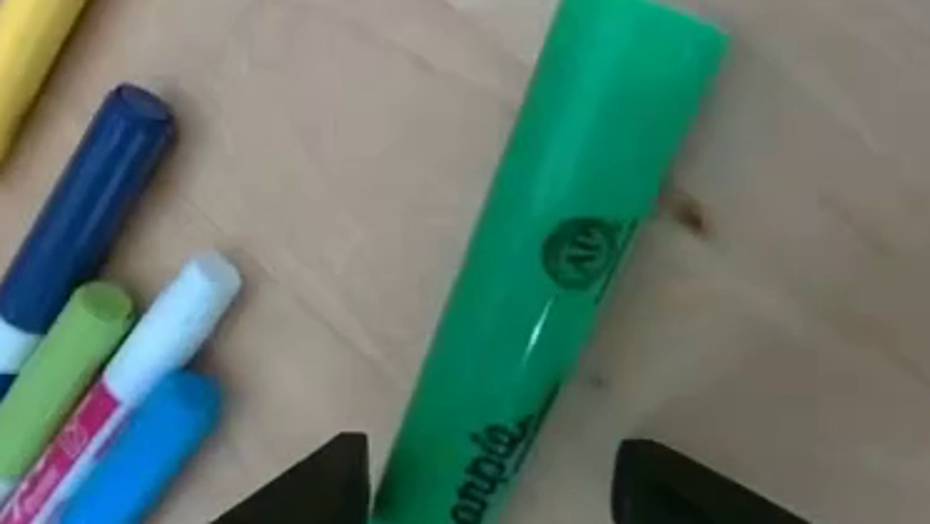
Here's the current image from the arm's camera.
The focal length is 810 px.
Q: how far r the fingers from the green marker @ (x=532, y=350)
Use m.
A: 0.024 m
